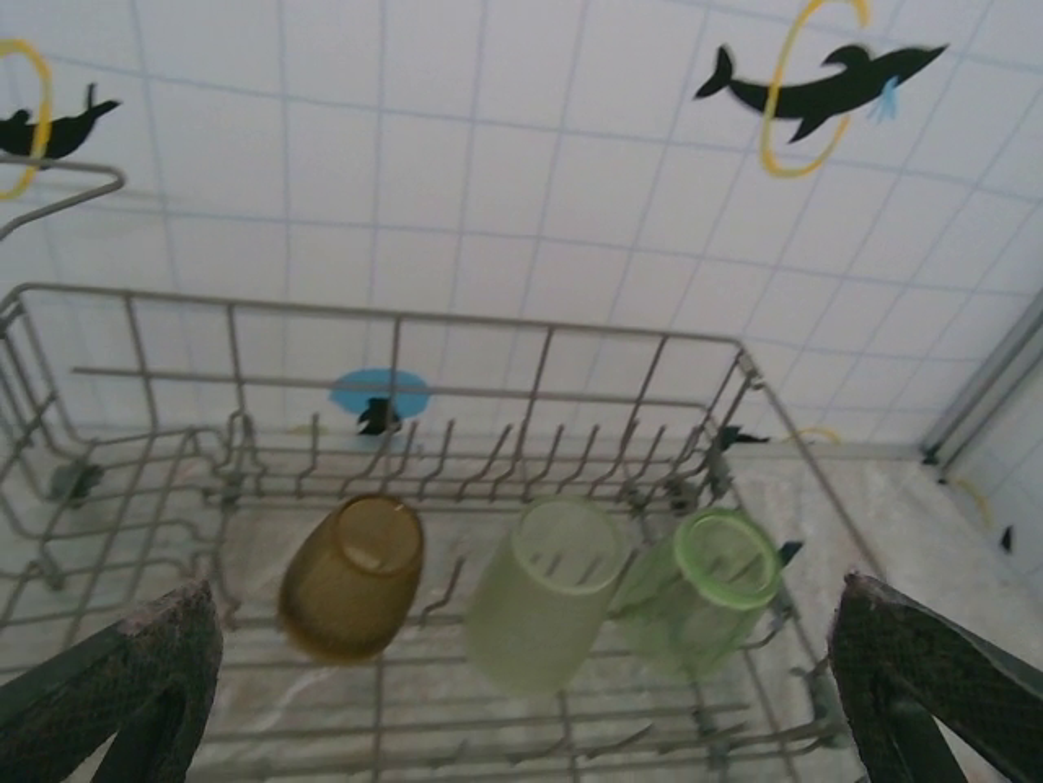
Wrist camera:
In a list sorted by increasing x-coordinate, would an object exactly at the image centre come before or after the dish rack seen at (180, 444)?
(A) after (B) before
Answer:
(A)
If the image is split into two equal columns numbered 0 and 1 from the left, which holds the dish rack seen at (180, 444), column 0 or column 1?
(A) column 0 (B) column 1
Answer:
(A)
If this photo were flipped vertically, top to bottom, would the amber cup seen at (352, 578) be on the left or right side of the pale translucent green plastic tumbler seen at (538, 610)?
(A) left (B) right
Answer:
(A)
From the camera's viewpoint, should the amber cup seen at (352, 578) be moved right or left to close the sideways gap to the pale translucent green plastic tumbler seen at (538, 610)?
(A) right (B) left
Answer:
(A)
